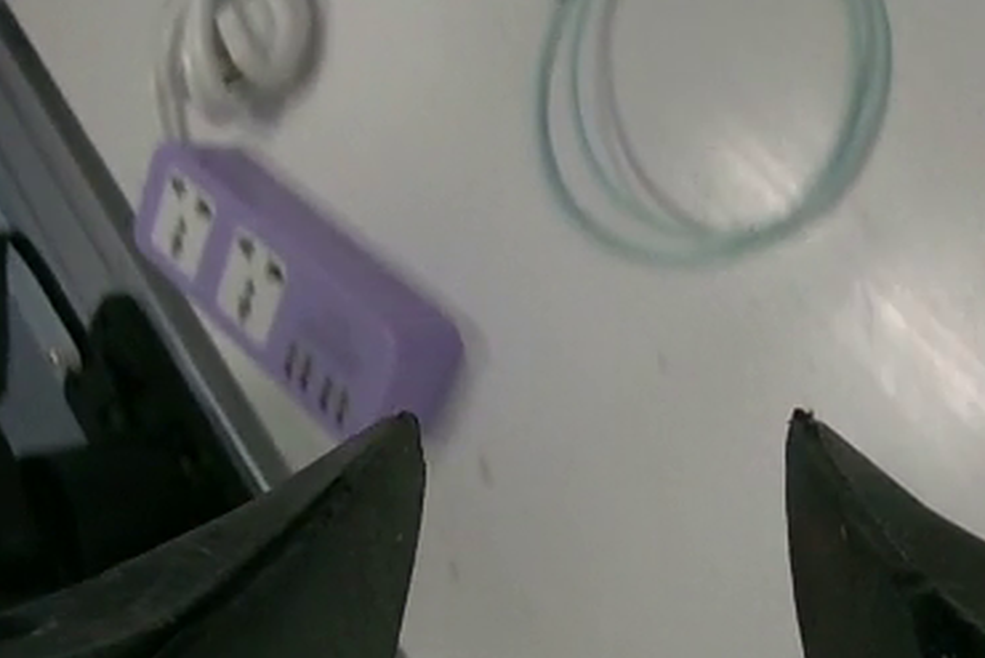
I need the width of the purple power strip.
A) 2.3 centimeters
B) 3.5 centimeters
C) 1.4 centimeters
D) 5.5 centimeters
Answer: D
